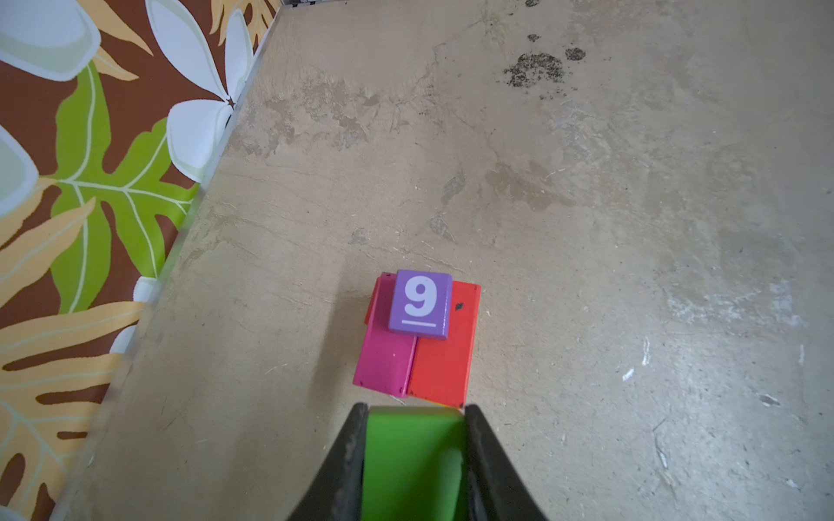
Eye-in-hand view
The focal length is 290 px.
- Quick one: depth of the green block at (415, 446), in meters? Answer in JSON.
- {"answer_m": 0.084}
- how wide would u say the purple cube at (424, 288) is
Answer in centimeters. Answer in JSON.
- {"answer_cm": 2.9}
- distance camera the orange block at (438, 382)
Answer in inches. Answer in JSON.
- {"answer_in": 5.7}
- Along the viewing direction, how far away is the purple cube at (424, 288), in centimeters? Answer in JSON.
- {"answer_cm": 14.9}
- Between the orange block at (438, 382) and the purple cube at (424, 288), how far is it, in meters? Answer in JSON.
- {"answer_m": 0.044}
